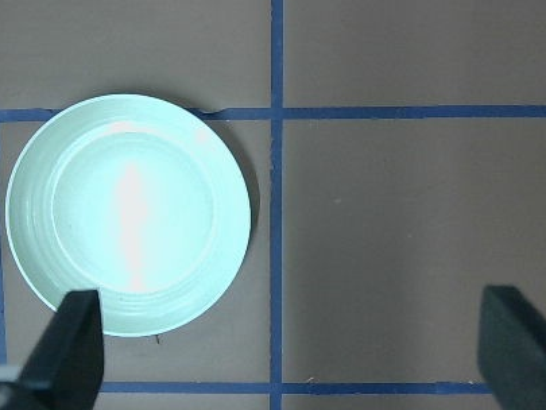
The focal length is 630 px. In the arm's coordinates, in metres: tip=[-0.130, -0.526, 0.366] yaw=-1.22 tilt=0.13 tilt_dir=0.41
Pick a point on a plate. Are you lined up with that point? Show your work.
Plate: pixel (127, 197)
Going straight down, the gripper lands at: (272, 160)
Offset right in the image ≈ -0.120 m
Offset up in the image ≈ -0.029 m
Image right, in the arm's axes = (cos(yaw), sin(yaw)) = (cos(-1.22), sin(-1.22)) = (0.344, -0.939)
Image up, in the arm's axes = (-sin(yaw), cos(yaw)) = (0.939, 0.344)
Move = offset right · image right + offset up · image up = -0.120 · (0.344, -0.939) + (-0.029) · (0.939, 0.344) = (-0.069, 0.103) m
Goal = tip + move = (-0.130, -0.526) + (-0.069, 0.103) = (-0.199, -0.423) m
Length of the move = √((-0.069)² + 0.103²) = 0.124 m
Lined up (within 0.02 m)? 0.124 ≥ 0.02, so no
